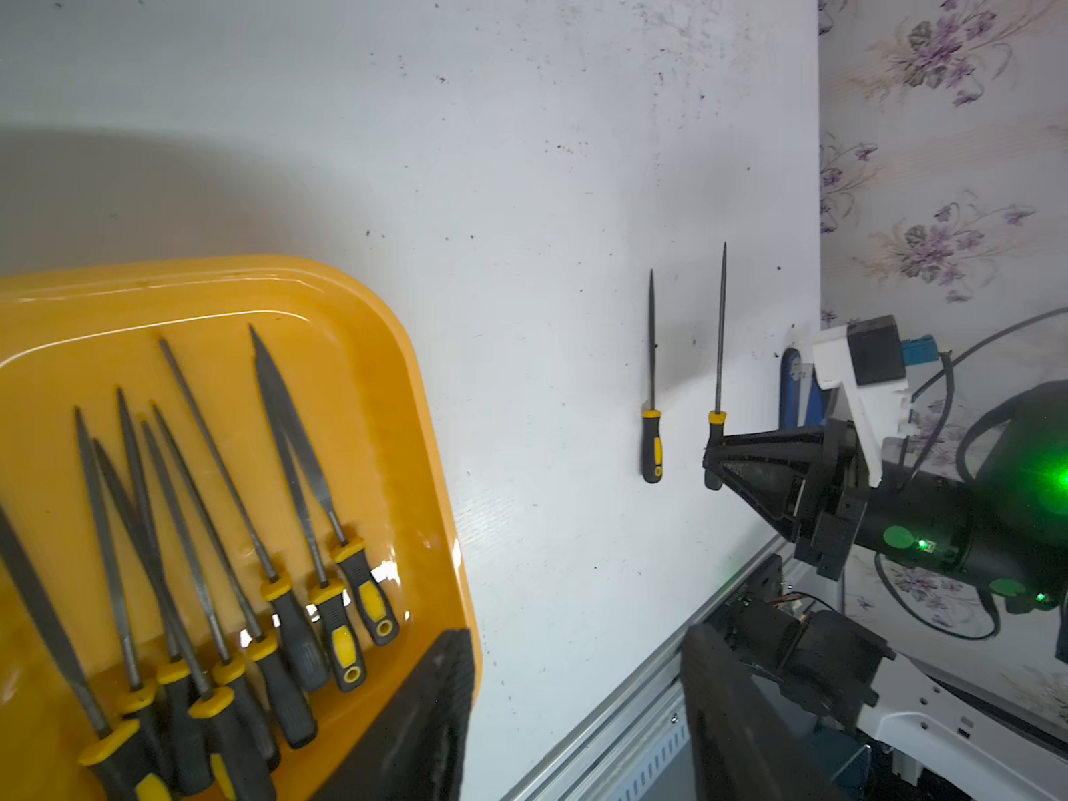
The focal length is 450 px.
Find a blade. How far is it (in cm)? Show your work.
Position in the image: (271, 379)
Endpoints: (253, 343), (345, 543)
Apparent span = √((345 - 253)² + (543 - 343)²) = 220 px
Real span ≈ 10.8 cm
Distance = focal length · real span / apparent span = 450 · 10.8 / 220 = 22.1 cm
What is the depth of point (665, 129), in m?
0.389
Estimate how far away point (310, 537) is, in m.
0.238
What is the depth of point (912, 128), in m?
0.561
